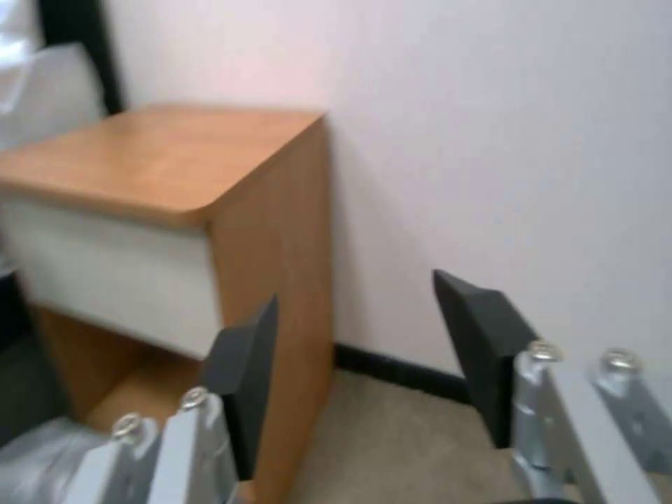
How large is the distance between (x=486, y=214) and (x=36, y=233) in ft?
2.121

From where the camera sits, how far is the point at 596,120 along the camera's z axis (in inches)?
18.17

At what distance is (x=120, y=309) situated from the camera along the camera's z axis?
0.435 metres

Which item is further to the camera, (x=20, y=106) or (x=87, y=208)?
(x=20, y=106)

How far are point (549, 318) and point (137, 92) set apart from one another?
0.866 meters

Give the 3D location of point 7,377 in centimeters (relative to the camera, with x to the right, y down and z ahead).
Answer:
(-54.8, 15.5, 55.7)

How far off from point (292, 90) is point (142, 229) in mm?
331

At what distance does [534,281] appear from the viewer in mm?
571

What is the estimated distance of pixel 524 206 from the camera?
0.534 m

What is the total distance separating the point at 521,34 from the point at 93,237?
0.579 m

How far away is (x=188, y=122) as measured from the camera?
580mm

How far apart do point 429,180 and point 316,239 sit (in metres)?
0.209

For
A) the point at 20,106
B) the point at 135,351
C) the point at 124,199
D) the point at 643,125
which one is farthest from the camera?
the point at 135,351

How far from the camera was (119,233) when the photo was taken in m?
0.378

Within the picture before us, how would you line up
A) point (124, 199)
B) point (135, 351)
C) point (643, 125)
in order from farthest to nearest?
1. point (135, 351)
2. point (643, 125)
3. point (124, 199)

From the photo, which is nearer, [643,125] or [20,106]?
[643,125]

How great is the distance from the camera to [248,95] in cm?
62.7

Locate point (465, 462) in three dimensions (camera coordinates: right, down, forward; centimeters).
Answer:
(23.5, 28.8, 61.9)

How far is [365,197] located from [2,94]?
0.585m

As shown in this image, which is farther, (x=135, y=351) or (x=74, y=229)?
(x=135, y=351)

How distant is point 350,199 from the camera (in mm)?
631

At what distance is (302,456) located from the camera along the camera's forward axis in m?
0.638

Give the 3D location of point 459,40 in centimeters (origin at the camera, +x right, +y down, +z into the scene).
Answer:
(17.4, -22.8, 48.4)
